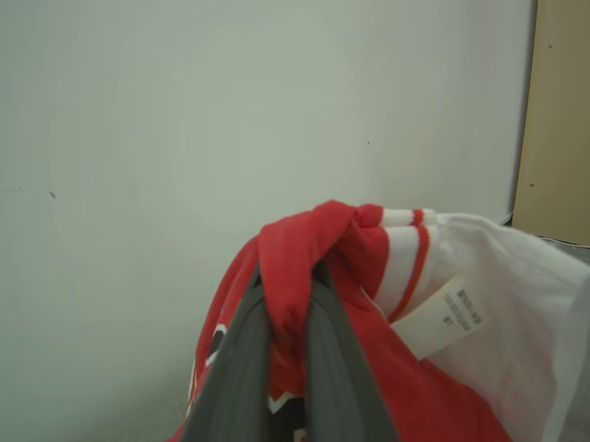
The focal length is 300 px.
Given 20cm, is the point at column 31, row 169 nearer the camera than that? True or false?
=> false
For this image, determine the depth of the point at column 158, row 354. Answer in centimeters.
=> 45.0cm or so.
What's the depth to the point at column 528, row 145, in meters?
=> Roughly 1.039m.
